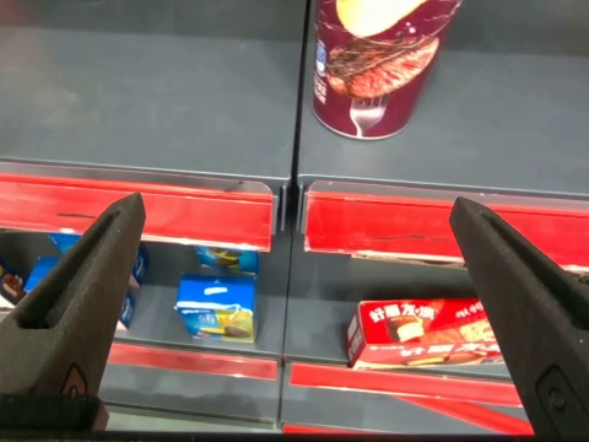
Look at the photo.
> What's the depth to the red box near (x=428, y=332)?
~48.2 cm.
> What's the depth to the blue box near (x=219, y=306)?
~47.5 cm.
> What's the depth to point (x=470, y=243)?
~11.5 cm.
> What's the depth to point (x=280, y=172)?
~23.7 cm.
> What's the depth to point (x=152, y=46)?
~30.0 cm.
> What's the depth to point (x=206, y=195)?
~23.3 cm.
